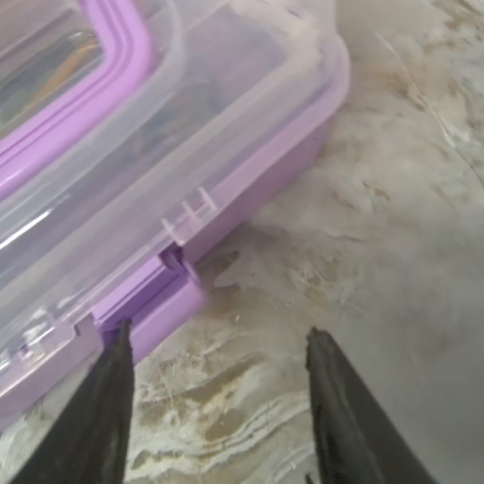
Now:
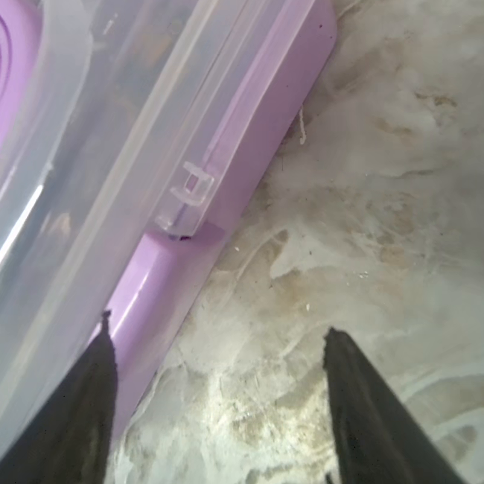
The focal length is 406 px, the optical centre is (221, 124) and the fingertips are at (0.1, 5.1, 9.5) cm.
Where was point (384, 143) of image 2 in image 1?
[332, 209]
